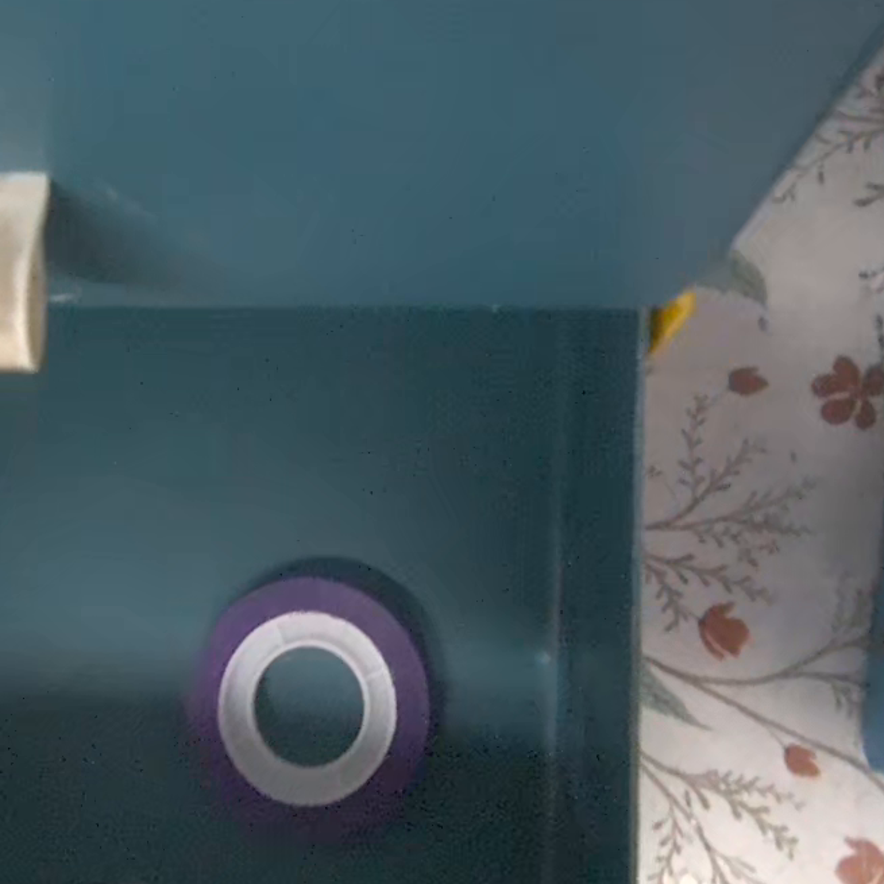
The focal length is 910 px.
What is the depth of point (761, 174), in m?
0.101
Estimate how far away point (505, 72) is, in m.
0.088
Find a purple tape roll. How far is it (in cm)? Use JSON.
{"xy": [300, 614], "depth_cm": 20.7}
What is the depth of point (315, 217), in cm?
11.5
